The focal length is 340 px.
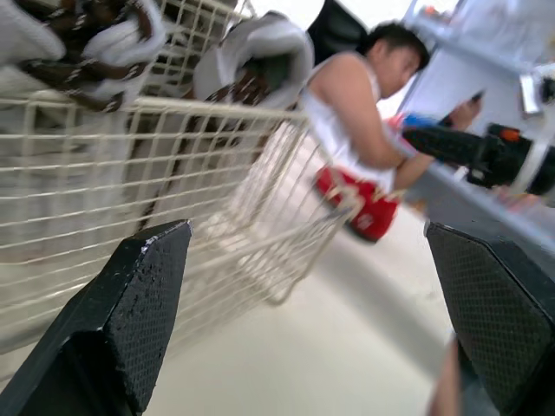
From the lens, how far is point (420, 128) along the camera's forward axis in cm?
32.6

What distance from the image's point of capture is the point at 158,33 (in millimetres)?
117

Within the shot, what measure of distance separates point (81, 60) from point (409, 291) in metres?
0.414

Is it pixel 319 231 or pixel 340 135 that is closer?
pixel 319 231

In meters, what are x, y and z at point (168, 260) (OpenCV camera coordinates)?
(-0.026, 0.013, 0.082)

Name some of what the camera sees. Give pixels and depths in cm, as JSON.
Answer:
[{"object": "person", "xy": [364, 104], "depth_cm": 97.3}]

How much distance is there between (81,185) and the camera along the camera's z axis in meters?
0.144

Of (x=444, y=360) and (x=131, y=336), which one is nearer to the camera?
(x=131, y=336)

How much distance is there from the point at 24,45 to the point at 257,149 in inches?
6.01

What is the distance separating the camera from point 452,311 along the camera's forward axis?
0.087m

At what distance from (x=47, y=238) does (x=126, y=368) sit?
11.4 cm

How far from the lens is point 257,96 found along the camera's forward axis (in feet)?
0.658

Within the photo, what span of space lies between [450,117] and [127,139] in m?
1.178

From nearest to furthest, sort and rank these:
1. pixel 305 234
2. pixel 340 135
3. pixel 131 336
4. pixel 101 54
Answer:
pixel 131 336, pixel 101 54, pixel 305 234, pixel 340 135

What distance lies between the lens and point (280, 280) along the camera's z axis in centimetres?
28.9

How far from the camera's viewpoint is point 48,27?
0.104 meters

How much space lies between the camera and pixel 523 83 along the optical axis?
0.316m

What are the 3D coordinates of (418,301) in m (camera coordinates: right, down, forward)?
(0.169, 0.116, 0.409)
